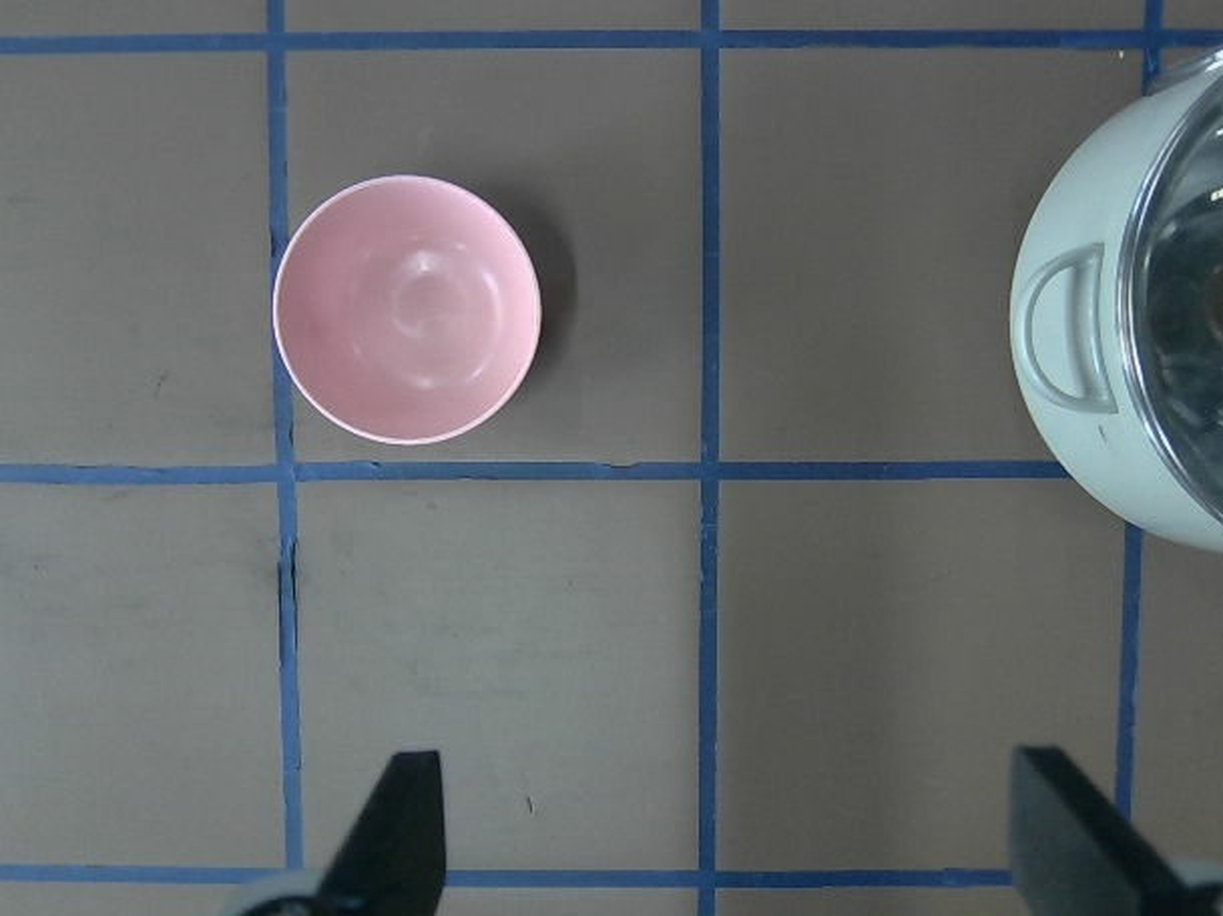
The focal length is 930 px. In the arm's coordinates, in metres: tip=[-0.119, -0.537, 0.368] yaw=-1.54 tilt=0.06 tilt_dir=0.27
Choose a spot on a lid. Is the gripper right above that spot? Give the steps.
Lid: pixel (1201, 294)
Where the gripper would land: (680, 508)
Error right in the image ~ 0.269 m
Error up in the image ~ 0.113 m
Image right, in the arm's axes = (cos(yaw), sin(yaw)) = (cos(-1.54), sin(-1.54)) = (0.031, -1.000)
Image up, in the arm's axes = (-sin(yaw), cos(yaw)) = (1.000, 0.031)
Move = error right * image right + error up * image up = 0.269 * (0.031, -1.000) + 0.113 * (1.000, 0.031) = (0.121, -0.265) m
Goal = tip + move = (-0.119, -0.537) + (0.121, -0.265) = (0.002, -0.802) m
Distance to move = sqrt(0.121**2 + (-0.265)**2) = 0.291 m
Lined up (within 0.02 m)? 0.291 >= 0.02, so no
